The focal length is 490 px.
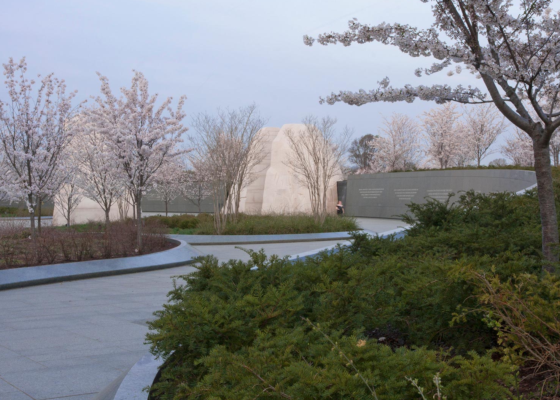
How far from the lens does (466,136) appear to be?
1372 inches

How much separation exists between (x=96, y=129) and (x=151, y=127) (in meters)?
1.52

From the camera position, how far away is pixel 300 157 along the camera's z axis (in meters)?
23.5

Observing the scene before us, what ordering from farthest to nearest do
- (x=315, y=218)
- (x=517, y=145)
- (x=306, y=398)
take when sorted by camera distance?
(x=517, y=145) → (x=315, y=218) → (x=306, y=398)

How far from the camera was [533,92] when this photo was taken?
4.51 m

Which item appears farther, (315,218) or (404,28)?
(315,218)

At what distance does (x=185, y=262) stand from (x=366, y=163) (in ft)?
177

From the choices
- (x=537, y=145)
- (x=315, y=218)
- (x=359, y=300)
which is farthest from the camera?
(x=315, y=218)

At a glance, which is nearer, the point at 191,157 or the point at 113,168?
the point at 113,168

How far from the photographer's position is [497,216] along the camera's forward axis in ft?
21.6

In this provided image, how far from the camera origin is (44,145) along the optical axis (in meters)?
13.5

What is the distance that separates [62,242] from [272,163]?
22.3m

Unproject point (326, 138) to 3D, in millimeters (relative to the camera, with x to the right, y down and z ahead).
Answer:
(2195, -2938, 23273)

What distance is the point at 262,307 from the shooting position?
3.20 meters

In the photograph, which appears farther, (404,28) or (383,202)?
(383,202)

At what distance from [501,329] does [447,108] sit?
35.4 meters

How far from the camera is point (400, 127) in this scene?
40.4 meters

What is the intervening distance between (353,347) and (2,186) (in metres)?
14.9

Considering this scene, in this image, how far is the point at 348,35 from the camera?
15.2ft

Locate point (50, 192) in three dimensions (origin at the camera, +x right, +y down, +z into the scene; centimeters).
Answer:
(-713, -24, 1521)

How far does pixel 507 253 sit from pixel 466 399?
224cm

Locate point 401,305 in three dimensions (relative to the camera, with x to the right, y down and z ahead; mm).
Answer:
(812, 710, 3295)

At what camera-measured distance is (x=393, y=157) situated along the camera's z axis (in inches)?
1602
